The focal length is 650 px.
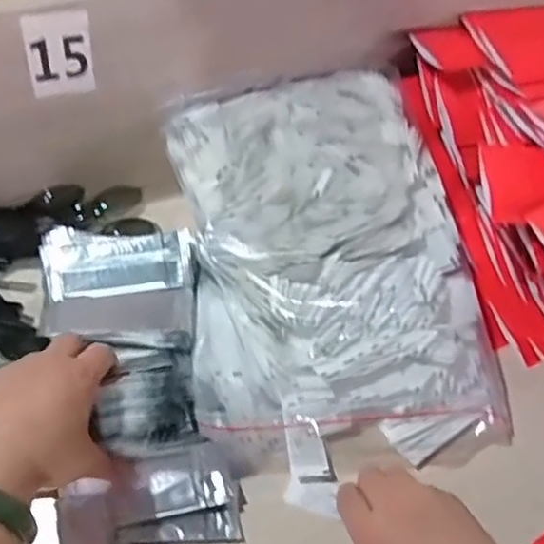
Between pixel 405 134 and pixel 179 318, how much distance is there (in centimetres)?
25.9

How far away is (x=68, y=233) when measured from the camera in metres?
0.553

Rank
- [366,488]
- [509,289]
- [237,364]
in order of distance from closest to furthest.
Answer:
[366,488]
[237,364]
[509,289]

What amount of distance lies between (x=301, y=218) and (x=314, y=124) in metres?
0.103

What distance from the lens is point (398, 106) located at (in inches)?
24.48

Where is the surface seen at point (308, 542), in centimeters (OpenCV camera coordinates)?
(2.7, 20.2, 46.4)

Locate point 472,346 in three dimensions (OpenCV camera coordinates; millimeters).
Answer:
(165, 64, 542)

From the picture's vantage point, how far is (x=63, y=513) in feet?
1.452

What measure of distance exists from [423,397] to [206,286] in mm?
198

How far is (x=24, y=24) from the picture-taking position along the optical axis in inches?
19.26

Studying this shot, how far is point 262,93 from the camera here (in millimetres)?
607

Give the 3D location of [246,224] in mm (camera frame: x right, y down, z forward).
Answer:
(-21, -36, 530)

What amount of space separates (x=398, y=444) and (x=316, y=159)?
0.813 ft

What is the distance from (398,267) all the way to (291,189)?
109 millimetres

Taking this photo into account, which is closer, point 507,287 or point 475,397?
point 475,397

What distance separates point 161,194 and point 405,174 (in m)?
0.238

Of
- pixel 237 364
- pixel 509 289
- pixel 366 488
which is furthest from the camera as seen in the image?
pixel 509 289

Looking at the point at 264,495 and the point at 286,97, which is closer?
the point at 264,495

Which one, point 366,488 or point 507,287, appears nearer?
point 366,488

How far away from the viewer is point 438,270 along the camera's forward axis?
0.546 m

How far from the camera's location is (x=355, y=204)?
541 millimetres

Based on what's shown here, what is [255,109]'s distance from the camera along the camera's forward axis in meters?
0.600

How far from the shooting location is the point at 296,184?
550mm
